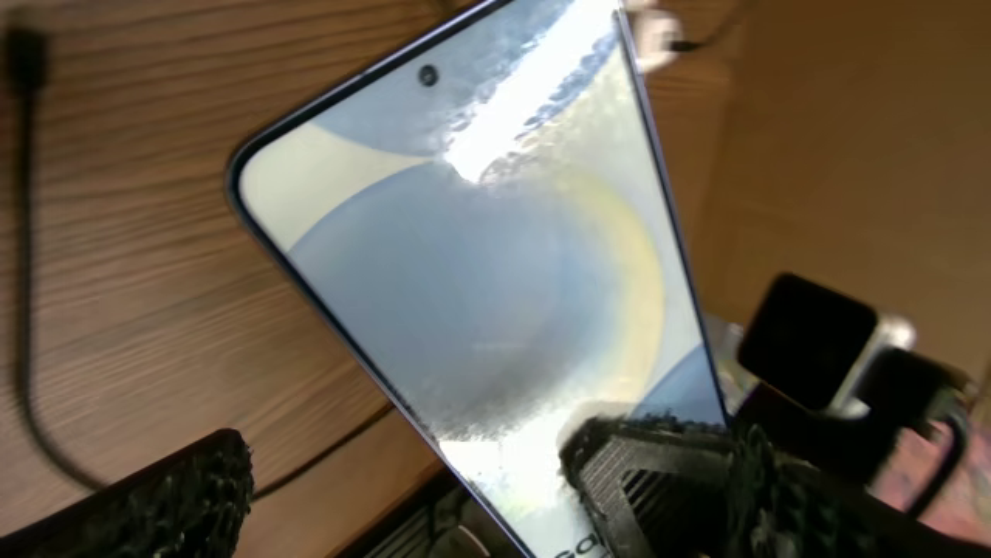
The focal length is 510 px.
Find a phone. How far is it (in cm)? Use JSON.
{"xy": [452, 199], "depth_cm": 9.6}
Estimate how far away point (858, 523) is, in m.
0.064
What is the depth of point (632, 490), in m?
0.147
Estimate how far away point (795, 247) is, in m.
0.794
